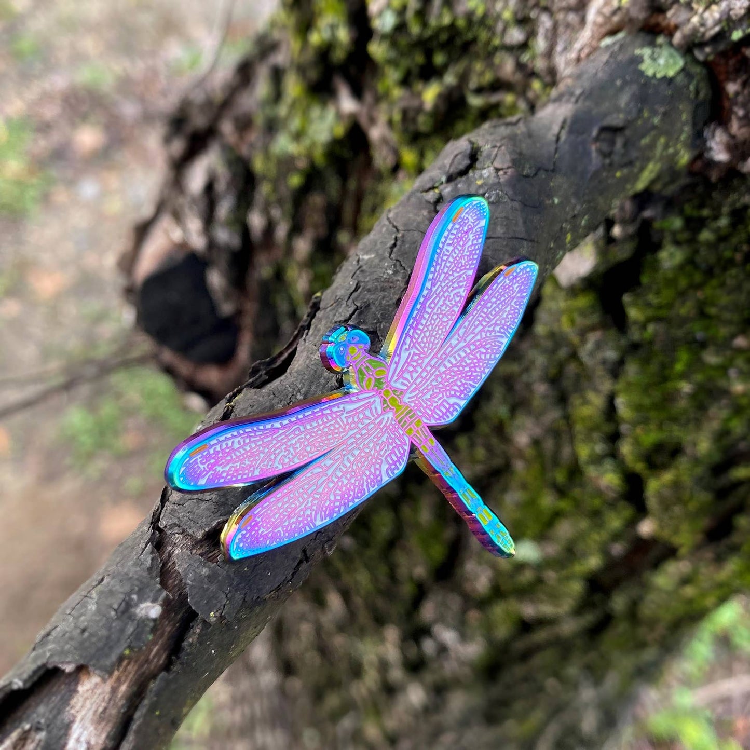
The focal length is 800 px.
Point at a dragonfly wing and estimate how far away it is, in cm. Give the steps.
Position in the image: (268, 442)
Edge pixels: (166, 477), (380, 404)
Size in the image = √((380 - 166)² + (477 - 404)²) = 226 px
Real size ≈ 2.3 cm
Distance = focal length × real size / size in the image = 800 × 2.3 / 226 = 8.1 cm
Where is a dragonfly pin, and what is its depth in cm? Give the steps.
Position in the image: (375, 403)
Edge pixels: (222, 544), (531, 262)
Size in the image = √((531 - 222)² + (544 - 262)²) = 418 px
Real size ≈ 4.6 cm
Distance = focal length × real size / size in the image = 800 × 4.6 / 418 = 8.8 cm
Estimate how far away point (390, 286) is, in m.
0.086
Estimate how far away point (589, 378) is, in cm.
12.7
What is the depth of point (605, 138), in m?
0.093
